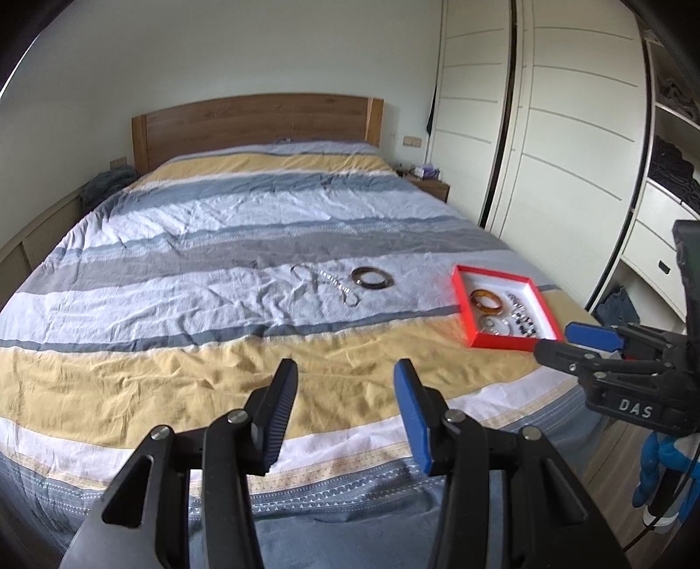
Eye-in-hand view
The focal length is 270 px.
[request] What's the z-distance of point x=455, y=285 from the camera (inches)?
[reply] 20.9 inches.
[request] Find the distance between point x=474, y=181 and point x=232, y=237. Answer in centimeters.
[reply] Best guess: 163.5 centimeters.
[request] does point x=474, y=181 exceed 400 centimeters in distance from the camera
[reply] No
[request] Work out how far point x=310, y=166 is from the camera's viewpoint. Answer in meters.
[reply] It's 1.378 meters away.
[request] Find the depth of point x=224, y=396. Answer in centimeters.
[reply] I'd estimate 29.6 centimeters.
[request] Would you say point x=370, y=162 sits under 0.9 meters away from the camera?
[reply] No
